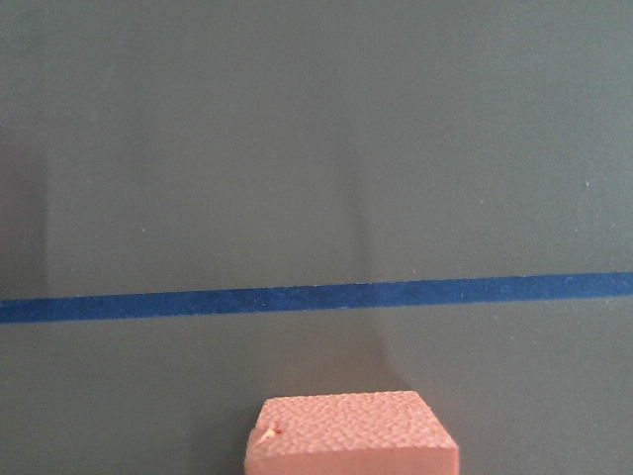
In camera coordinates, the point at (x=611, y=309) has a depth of 18.3 cm.
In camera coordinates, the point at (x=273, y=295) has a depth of 18.7 cm.
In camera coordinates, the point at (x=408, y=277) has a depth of 18.6 cm.
